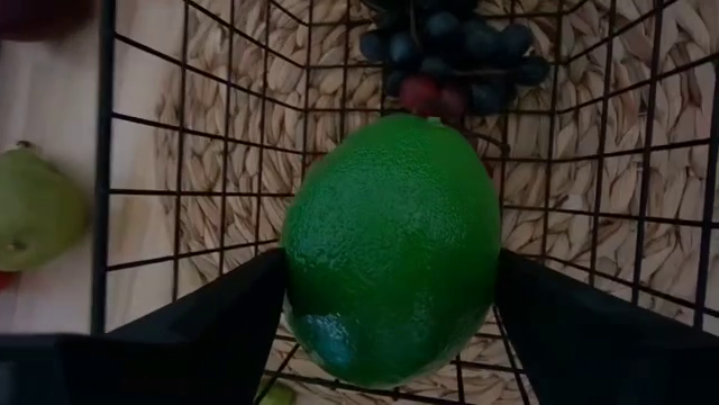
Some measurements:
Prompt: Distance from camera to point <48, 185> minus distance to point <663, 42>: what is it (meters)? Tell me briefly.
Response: by 0.058 meters

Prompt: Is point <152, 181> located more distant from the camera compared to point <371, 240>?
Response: Yes.

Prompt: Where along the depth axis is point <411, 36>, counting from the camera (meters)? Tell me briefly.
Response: Depth: 0.190 meters.

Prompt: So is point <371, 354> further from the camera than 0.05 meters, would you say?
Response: Yes.

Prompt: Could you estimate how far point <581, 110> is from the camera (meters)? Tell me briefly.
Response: Roughly 0.213 meters from the viewpoint.

